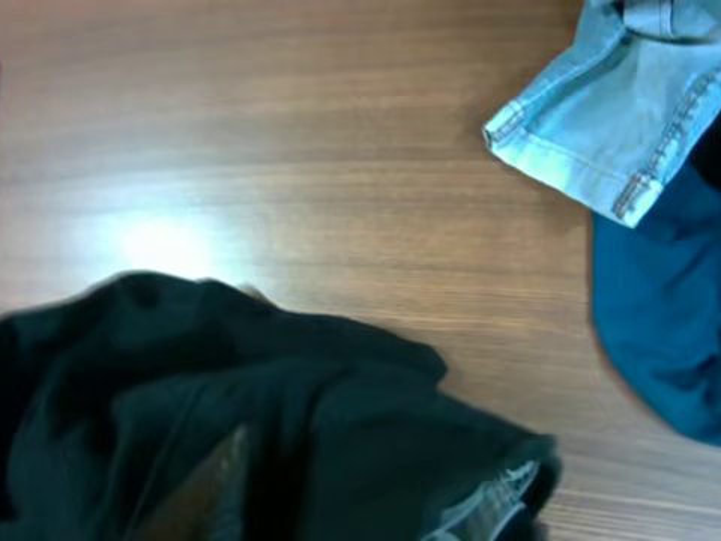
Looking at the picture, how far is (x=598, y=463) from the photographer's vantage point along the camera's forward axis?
1.252 feet

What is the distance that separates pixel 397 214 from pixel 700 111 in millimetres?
229

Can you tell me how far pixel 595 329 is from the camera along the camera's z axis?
0.395 m

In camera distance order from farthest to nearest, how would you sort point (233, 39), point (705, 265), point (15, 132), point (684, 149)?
point (15, 132) > point (233, 39) > point (705, 265) > point (684, 149)

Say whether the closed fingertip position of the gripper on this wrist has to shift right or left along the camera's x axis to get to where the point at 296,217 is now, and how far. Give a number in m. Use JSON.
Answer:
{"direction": "left", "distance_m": 0.057}

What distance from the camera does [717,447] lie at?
14.51 inches

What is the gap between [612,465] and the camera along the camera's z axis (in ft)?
1.246

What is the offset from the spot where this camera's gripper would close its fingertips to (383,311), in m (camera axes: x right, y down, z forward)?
(0.024, 0.002, 0.337)

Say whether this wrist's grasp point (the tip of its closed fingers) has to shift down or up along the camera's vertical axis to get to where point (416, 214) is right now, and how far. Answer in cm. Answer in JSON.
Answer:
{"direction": "up", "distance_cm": 8.5}

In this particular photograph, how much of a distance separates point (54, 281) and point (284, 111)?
302 millimetres

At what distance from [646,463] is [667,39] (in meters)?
0.328

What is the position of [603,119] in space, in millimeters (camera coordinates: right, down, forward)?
(196, -123, 399)

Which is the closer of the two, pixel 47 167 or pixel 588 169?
pixel 588 169

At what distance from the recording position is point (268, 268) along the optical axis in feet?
1.504

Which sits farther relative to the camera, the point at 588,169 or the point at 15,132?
the point at 15,132

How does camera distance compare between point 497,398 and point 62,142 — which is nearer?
point 497,398

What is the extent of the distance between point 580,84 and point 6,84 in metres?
0.626

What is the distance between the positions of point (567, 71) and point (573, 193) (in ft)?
0.338

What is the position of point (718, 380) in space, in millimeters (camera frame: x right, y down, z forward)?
(260, 80, 360)

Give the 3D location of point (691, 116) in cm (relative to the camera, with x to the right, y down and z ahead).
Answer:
(21.0, -9.8, 31.3)

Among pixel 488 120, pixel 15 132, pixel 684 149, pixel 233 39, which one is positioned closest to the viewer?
pixel 684 149

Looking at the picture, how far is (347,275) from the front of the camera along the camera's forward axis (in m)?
0.443

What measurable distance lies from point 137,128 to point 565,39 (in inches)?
17.00

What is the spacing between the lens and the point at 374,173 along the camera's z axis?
0.453 meters

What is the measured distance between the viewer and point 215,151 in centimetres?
48.9

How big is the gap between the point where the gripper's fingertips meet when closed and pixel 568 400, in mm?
349

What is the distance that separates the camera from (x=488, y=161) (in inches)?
17.09
